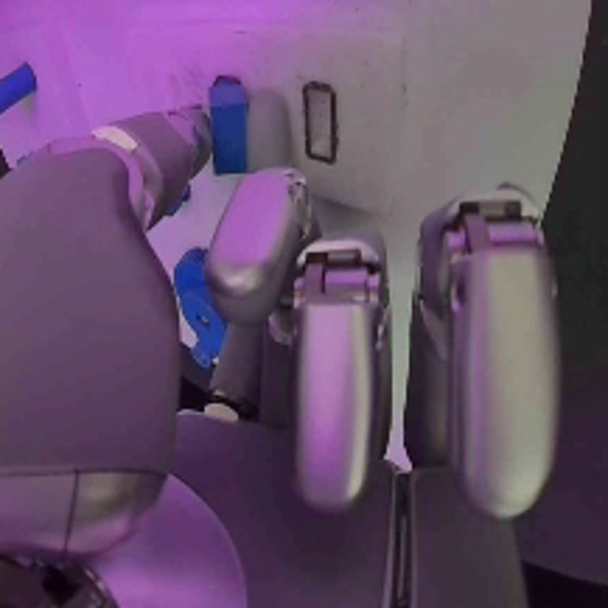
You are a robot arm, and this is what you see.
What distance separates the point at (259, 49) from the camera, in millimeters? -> approximately 114 mm
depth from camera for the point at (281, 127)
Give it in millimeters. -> approximately 125 mm
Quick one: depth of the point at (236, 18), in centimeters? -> approximately 11.6 cm
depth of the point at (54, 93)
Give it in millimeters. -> approximately 172 mm
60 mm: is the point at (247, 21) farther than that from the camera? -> yes
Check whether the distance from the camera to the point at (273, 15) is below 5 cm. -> no
